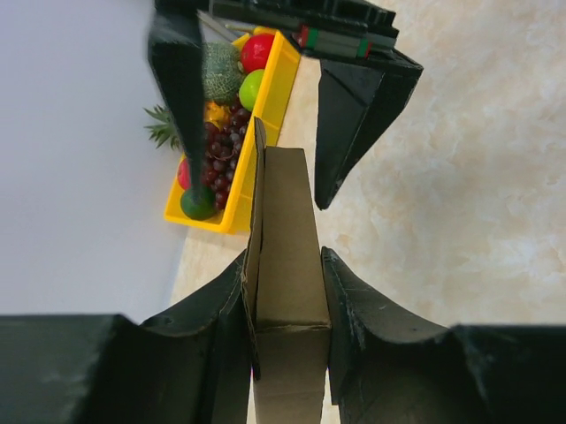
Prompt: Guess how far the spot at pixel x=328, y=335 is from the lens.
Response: 0.10m

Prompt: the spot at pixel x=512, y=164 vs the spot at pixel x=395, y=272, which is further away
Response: The spot at pixel x=395, y=272

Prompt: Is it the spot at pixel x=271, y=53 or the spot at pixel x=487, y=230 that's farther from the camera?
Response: The spot at pixel x=271, y=53

